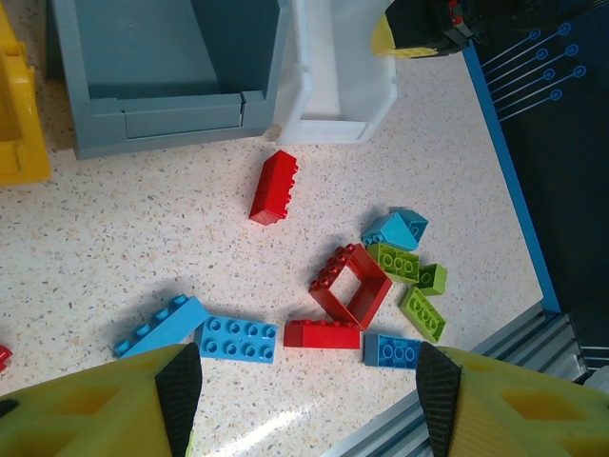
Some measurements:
Would the green brick at (x=417, y=308) be cut away before the middle if you cropped the photo bit by bit from its right side? -> yes
Which side of the grey bin at (x=164, y=73) do I nudge, left or right, so it ends up farther from the middle of the image? -> right
If you covered the right half of this photo with your hand, would most of the grey bin at (x=164, y=73) still be visible? -> yes
To carry the red lego at (x=276, y=183) over to the blue brick at (x=385, y=351), should the arm head toward the left side of the frame? -> no
If the red lego at (x=276, y=183) got shoved away from the blue brick at (x=385, y=351), would it move to the right from the camera's view? -> no
